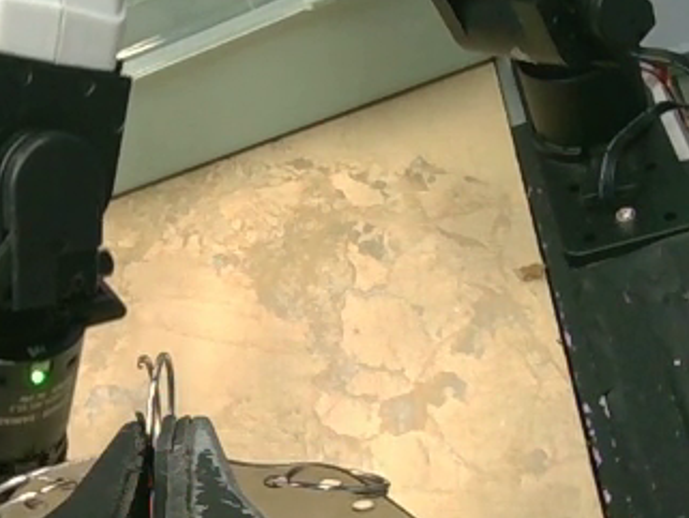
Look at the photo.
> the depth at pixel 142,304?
62.1 centimeters
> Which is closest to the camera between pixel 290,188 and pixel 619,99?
pixel 619,99
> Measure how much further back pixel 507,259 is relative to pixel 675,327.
7.3 centimeters
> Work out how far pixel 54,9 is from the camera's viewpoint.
26.4 centimeters
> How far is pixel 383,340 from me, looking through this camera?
52.7 centimeters
